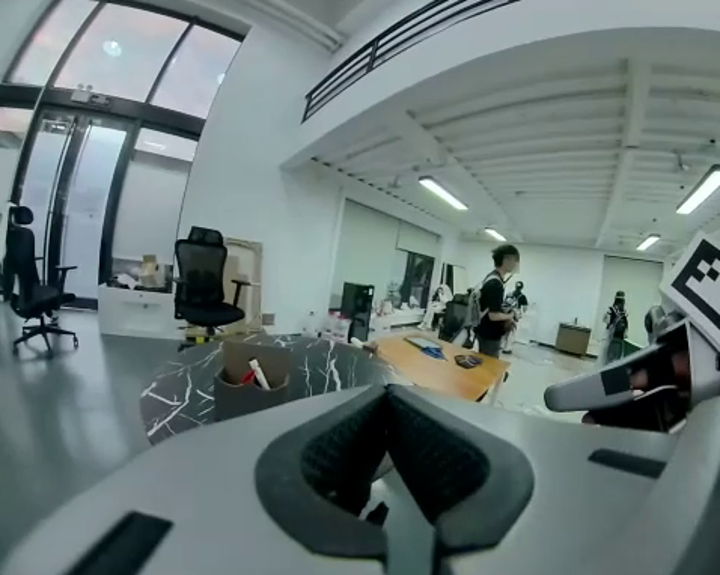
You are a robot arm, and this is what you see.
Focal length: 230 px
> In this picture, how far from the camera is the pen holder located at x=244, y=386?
Approximately 0.45 meters.
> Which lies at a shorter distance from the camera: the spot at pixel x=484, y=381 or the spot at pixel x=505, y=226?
The spot at pixel x=484, y=381.
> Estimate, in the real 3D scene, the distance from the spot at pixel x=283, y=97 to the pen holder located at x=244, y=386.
Approximately 4.06 meters.
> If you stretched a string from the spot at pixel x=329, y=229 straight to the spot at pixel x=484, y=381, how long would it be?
Approximately 3.33 meters.
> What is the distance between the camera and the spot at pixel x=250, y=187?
Approximately 2.93 meters.
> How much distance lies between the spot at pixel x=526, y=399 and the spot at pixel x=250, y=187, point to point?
Approximately 4.75 meters.
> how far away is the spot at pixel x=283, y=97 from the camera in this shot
Approximately 2.83 meters.
